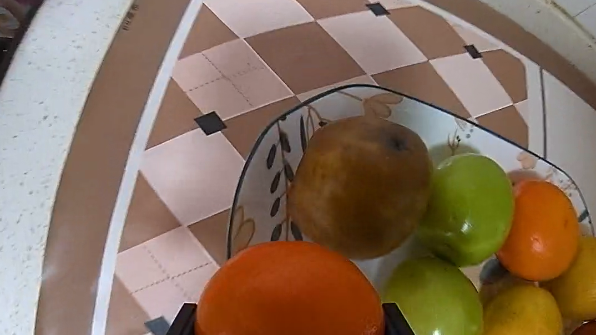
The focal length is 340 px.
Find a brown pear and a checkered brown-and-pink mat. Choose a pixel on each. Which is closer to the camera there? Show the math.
Brown pear: at (360, 189), depth ≈ 12.2 cm
Checkered brown-and-pink mat: at (230, 75), depth ≈ 18.8 cm
Compare the depths: 12.2 < 18.8
Answer: brown pear
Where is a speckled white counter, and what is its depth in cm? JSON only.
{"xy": [24, 175], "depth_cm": 16.8}
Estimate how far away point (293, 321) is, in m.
0.083
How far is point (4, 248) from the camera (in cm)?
16.4
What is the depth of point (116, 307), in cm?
17.3
